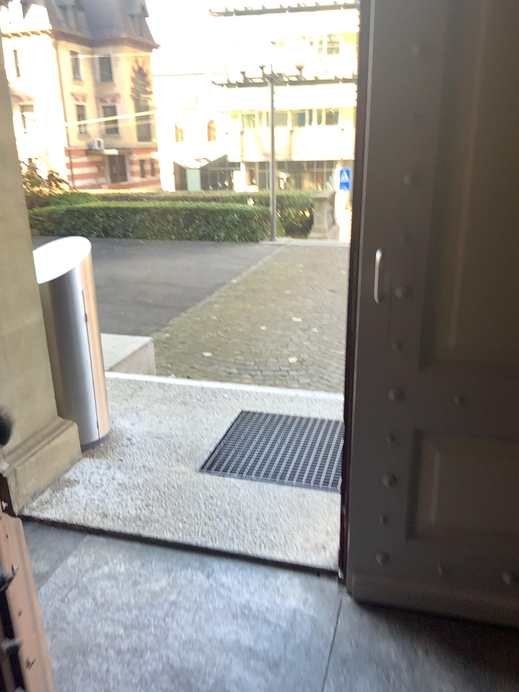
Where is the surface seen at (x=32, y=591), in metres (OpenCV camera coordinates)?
(-0.42, 0.47, 1.07)

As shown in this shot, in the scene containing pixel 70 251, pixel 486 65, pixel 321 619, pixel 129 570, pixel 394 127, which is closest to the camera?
pixel 486 65

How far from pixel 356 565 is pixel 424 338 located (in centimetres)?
81

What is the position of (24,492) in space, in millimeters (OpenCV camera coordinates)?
(-991, 650, 2434)

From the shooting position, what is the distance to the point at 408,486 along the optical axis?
1760 millimetres

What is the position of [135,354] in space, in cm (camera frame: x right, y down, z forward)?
(-96, 12, 447)

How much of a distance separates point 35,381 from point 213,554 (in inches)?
42.9

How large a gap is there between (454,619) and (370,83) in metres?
1.64

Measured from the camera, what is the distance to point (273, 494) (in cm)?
257

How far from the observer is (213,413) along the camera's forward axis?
11.5 ft

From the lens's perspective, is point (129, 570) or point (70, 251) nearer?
point (129, 570)

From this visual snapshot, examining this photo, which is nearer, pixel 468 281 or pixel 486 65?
pixel 486 65

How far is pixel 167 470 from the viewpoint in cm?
281

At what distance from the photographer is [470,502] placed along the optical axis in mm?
1726

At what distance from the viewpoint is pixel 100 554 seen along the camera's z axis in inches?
87.6

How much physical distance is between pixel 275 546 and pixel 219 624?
43 centimetres

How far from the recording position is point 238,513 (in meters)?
2.44

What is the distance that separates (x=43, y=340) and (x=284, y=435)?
1362mm

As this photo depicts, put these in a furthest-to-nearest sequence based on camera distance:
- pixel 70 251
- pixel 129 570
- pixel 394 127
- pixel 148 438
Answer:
pixel 148 438 > pixel 70 251 > pixel 129 570 > pixel 394 127

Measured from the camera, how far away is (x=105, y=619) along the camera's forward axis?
192 cm

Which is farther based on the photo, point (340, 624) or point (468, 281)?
point (340, 624)

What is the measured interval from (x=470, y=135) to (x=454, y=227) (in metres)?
0.23

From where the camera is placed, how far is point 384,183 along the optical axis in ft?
5.05
